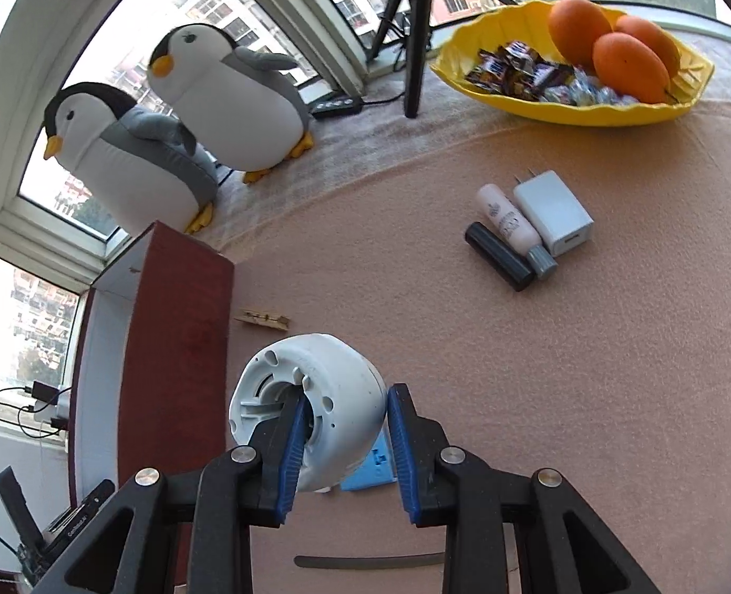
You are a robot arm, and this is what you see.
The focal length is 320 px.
Is the surface at 474,101 less than 200 mm from the camera?
Answer:
No
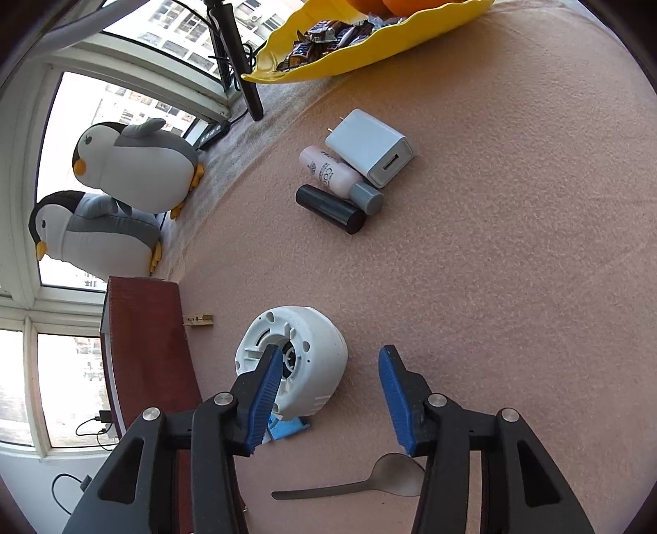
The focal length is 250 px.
Is the surface at 391,85 less than 66 mm from the camera?
Answer:
No
